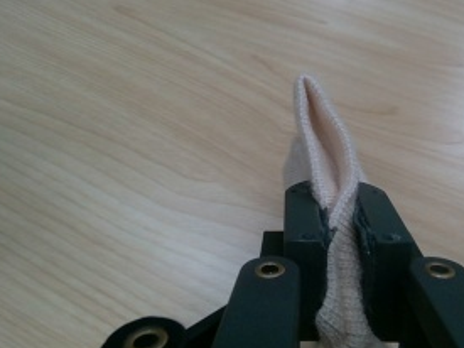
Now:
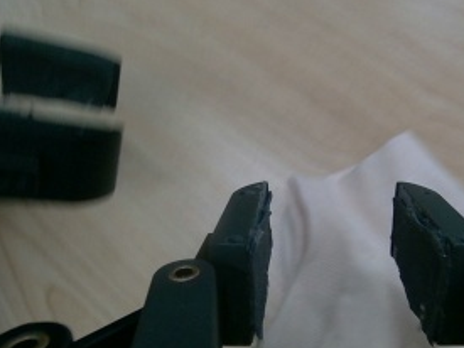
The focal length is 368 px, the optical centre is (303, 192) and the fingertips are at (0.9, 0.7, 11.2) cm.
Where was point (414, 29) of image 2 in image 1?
[271, 52]
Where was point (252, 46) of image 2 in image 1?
[112, 85]
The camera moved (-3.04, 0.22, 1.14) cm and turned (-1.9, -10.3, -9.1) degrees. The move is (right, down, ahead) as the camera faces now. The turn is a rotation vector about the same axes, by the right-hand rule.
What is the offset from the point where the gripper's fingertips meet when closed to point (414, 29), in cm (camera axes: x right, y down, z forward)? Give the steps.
In image 1: (271, 52)
Lens distortion: small
Without the rotation = (271, 52) rotated by (1.9, 10.3, 9.1) degrees = (361, 39)
Shift in x = 361 - 414 = -53 px
Pixels from centre = 361 - 303 = 58 px
Depth = (focal length × move right - pixels from centre × move ahead) / shift = (368 × (-3.04) - 58 × 1.14) / (-53) = (-1118.72 - 66.12) / (-53) = -1184.84 / (-53) = 22.4 cm
Right of the camera = (x - centre x) × depth / focal length = (414 - 303) × 22.4 / 368 = 6.8 cm
Down from the camera = (y - centre y) × depth / focal length = (29 - 192) × 22.4 / 368 = -9.9 cm
Offset = (right, down, depth) - fingertips = (6.8, -9.9, 22.4) - (0.9, 0.7, 11.2) = (5.9, -10.6, 11.2) cm
Between the fingers? no
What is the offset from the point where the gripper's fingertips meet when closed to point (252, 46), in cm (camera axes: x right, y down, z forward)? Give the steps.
In image 1: (112, 85)
Lens distortion: small
Without the rotation = (112, 85) rotated by (1.9, 10.3, 9.1) degrees = (206, 57)
Shift in x = 206 - 252 = -46 px
Pixels from centre = 206 - 303 = -97 px
Depth = (focal length × move right - pixels from centre × move ahead) / shift = (368 × (-3.04) - (-97) × 1.14) / (-46) = (-1118.72 - (-110.58)) / (-46) = -1008.14 / (-46) = 21.9 cm
Right of the camera = (x - centre x) × depth / focal length = (252 - 303) × 21.9 / 368 = -3.0 cm
Down from the camera = (y - centre y) × depth / focal length = (46 - 192) × 21.9 / 368 = -8.7 cm
Offset = (right, down, depth) - fingertips = (-3.0, -8.7, 21.9) - (0.9, 0.7, 11.2) = (-3.9, -9.4, 10.7) cm
Between the fingers? no
